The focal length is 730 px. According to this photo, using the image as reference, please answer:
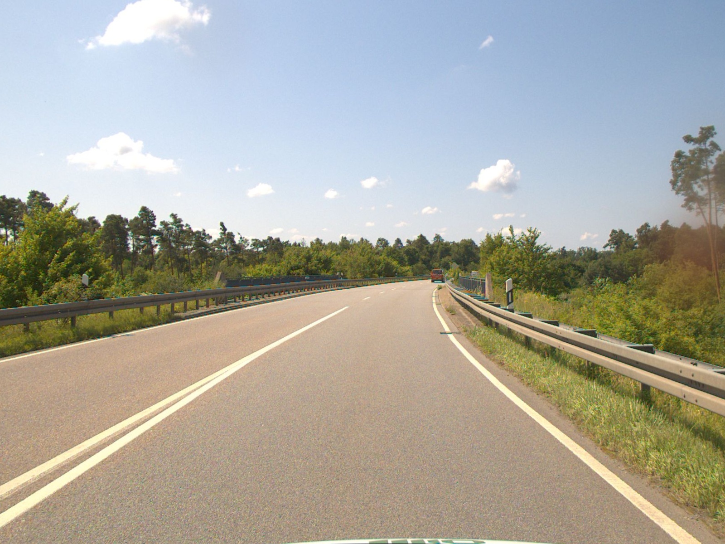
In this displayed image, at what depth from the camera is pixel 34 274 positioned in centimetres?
2716

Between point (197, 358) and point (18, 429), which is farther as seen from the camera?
point (197, 358)

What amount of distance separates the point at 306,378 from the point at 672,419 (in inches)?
210

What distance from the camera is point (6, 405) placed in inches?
331

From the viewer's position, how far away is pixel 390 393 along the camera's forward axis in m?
9.28

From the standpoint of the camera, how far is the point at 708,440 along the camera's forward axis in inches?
241

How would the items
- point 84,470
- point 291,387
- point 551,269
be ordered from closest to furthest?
point 84,470 → point 291,387 → point 551,269

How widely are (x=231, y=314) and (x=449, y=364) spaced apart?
46.3 ft

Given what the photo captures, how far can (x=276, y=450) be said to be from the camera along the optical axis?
632 cm

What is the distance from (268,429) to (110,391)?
10.4ft

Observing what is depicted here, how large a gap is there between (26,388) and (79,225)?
68.7 ft

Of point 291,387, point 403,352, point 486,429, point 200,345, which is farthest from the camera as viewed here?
point 200,345

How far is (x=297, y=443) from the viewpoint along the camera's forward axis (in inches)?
261

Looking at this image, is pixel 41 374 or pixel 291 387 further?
pixel 41 374

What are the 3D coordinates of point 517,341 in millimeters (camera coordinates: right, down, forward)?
(3032, 1302, 14246)

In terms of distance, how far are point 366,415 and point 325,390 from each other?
177 cm

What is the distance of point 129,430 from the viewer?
7.14 metres

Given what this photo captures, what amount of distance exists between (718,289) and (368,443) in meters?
79.5

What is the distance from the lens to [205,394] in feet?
29.8

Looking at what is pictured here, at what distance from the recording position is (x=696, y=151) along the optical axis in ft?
255

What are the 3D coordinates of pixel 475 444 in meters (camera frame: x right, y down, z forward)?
(1.00, 1.46, 6.49)

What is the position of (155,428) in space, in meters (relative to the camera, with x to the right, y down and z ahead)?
(-2.00, 1.44, 7.17)

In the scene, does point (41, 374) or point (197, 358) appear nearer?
point (41, 374)
